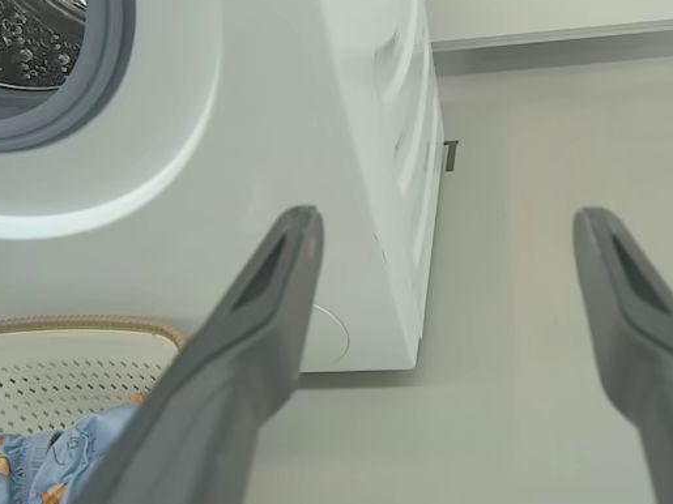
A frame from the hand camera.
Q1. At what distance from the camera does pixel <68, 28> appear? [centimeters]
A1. It's 75.1 cm away.

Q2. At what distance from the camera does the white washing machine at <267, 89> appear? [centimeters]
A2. It's 43.5 cm away.

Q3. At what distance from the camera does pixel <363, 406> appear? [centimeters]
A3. It's 63.1 cm away.

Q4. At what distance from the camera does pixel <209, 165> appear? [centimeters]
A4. It's 48.6 cm away.

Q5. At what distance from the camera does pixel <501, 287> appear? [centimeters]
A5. It's 70.6 cm away.

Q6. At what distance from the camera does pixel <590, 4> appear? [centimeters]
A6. It's 95.7 cm away.

